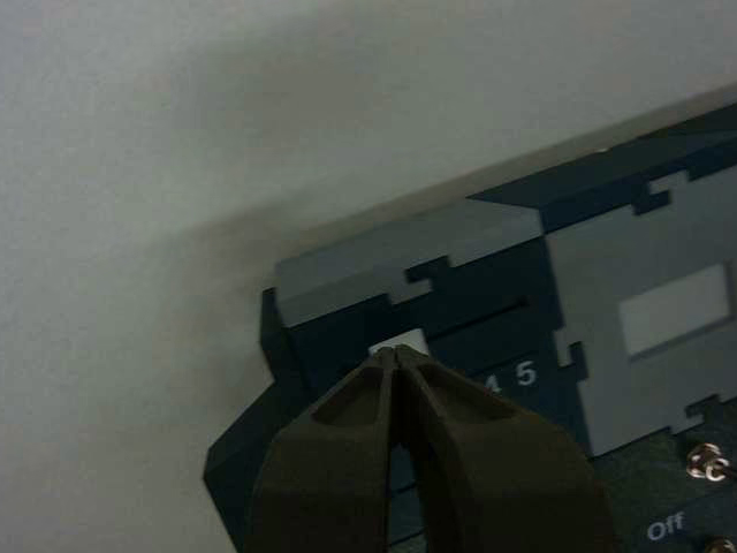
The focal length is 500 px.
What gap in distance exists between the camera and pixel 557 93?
0.26 metres

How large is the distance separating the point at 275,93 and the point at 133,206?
86mm

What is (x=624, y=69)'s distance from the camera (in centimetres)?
26.7

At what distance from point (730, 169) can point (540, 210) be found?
0.265 feet

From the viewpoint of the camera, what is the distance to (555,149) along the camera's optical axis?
0.27 metres

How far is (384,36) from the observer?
24.1cm

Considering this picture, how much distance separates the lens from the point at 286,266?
0.22m

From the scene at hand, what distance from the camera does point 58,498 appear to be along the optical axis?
25.4cm

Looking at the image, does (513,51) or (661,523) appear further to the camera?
(513,51)

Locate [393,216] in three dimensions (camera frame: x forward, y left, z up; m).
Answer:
(0.258, -0.013, 0.031)

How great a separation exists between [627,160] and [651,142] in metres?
0.04

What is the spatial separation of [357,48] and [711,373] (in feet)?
0.71

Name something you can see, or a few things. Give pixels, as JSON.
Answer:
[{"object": "white knob", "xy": [402, 339]}]

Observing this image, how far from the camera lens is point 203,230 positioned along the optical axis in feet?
0.79

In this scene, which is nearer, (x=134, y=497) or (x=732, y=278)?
(x=732, y=278)

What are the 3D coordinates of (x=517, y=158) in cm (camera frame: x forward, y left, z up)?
(26.5, -7.9, 6.2)

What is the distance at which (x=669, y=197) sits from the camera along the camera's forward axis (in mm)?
191

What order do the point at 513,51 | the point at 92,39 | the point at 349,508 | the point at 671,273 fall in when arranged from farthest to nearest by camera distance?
the point at 513,51 > the point at 92,39 > the point at 671,273 > the point at 349,508
